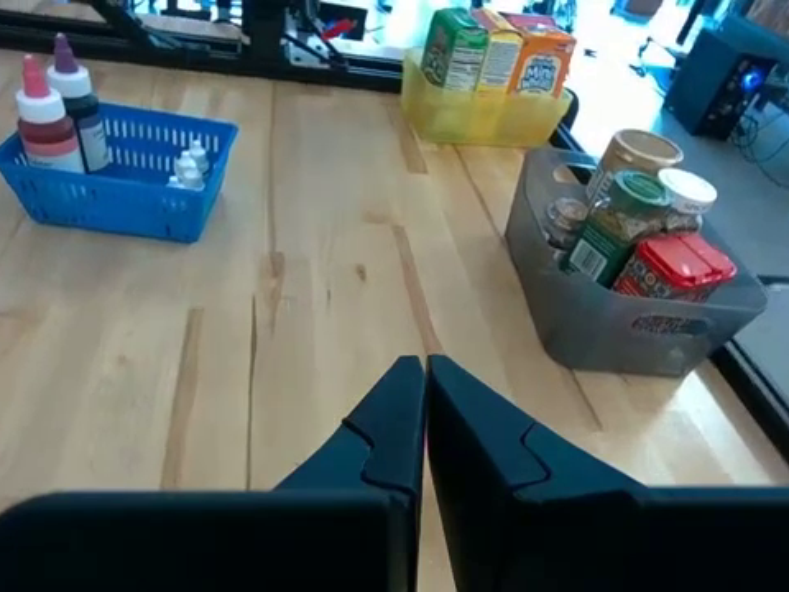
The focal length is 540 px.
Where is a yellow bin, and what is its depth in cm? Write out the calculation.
Position in the image: (454, 115)
Endpoints: (404, 89), (550, 132)
Apparent size = √((550 − 404)² + (132 − 89)²) = 152 px
Real size ≈ 18.6 cm
Distance from the camera = focal length × real size ÷ apparent size = 540 × 18.6 ÷ 152 = 66.1 cm
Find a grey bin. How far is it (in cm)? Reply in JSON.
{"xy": [585, 314], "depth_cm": 36.0}
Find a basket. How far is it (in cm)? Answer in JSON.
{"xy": [117, 199], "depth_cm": 38.5}
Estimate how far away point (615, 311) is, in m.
0.349
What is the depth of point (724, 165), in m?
2.956
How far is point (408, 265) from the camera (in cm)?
45.3
